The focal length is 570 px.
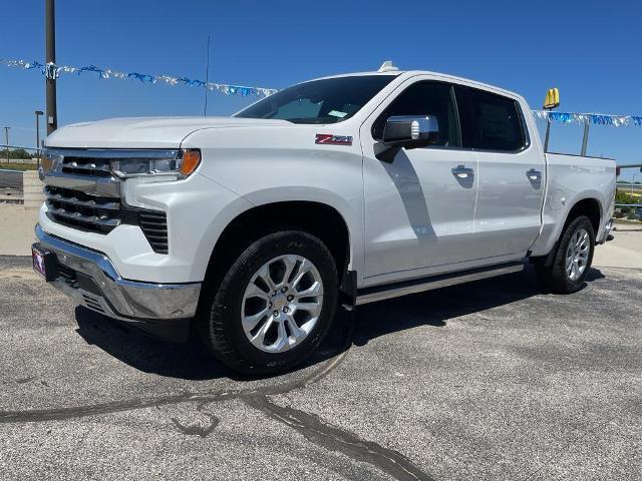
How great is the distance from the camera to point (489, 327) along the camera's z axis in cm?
463

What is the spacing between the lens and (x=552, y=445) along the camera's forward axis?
2.71 metres

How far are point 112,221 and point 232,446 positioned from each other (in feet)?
4.25

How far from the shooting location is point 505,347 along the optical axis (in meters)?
4.12

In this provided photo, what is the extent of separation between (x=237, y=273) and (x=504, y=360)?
1978 millimetres

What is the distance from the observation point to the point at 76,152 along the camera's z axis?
10.3 ft

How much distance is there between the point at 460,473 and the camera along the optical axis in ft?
8.04

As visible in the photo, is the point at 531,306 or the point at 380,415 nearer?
the point at 380,415

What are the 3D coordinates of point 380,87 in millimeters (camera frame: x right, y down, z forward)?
(415, -1063, 3943)

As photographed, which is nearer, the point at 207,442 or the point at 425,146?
the point at 207,442

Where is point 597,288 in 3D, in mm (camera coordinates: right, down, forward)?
(3150, 543, 6469)

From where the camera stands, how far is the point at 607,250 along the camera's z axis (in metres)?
9.58

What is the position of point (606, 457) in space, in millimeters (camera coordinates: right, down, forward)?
(1320, 1005, 2625)

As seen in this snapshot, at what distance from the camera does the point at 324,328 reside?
11.6 ft

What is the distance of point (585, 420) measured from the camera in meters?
3.00

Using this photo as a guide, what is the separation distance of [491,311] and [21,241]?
20.2 feet

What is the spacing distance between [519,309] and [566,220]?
1.13 metres

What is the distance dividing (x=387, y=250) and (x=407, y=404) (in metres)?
1.09

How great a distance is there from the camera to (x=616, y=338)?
4.53 meters

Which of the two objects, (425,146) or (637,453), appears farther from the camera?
(425,146)

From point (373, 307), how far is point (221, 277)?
231 centimetres

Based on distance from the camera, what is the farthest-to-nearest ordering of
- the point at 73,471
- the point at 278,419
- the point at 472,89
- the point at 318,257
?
the point at 472,89 → the point at 318,257 → the point at 278,419 → the point at 73,471

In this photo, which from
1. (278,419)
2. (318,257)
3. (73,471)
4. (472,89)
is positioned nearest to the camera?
(73,471)
